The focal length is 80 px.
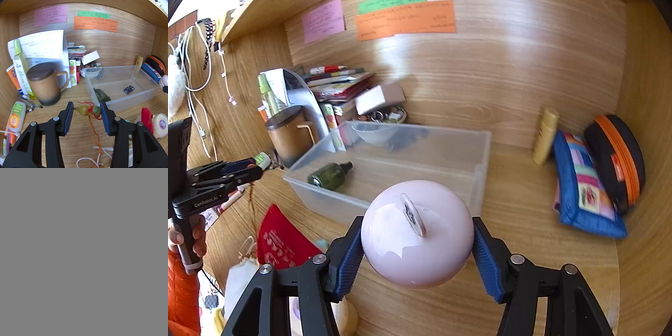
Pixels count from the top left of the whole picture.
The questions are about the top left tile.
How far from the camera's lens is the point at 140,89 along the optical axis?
29.7cm

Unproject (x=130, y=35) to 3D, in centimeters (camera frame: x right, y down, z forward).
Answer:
(24.7, -26.4, 32.1)

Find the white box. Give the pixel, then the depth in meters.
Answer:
(90, 57), 0.304 meters

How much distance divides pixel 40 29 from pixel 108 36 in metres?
0.323

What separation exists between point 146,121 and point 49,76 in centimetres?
23.9

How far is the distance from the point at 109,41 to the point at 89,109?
35.7 centimetres

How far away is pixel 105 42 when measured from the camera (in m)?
0.340

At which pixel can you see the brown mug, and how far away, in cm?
(46,84), 19.1 cm

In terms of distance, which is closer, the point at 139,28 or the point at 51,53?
the point at 51,53

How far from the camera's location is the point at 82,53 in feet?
0.821

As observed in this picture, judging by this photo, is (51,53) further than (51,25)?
No

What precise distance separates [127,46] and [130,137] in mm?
430

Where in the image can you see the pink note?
(50, 15)

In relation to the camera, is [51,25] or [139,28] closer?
[51,25]

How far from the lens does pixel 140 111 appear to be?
0.213m

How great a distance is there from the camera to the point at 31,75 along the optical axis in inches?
6.88

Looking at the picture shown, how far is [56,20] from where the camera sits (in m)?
0.242

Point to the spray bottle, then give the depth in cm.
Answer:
[21, 68], 18.0 cm

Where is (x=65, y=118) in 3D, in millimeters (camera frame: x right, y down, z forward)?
(-21, 39, 81)

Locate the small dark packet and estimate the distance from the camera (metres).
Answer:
(129, 89), 0.284 metres

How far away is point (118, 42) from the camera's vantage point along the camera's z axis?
0.347 m

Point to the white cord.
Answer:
(92, 160)

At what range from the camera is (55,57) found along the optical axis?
0.179 m
